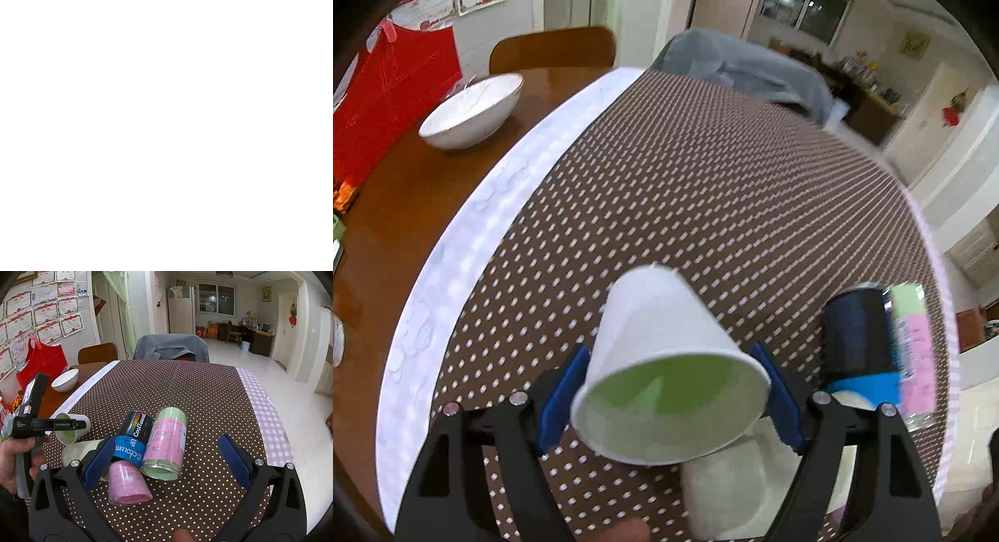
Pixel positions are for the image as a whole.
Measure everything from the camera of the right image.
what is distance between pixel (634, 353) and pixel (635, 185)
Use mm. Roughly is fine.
190
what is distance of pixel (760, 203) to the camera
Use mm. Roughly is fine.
250
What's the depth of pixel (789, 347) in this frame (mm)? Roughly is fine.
183
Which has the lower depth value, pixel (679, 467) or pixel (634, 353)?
pixel (634, 353)
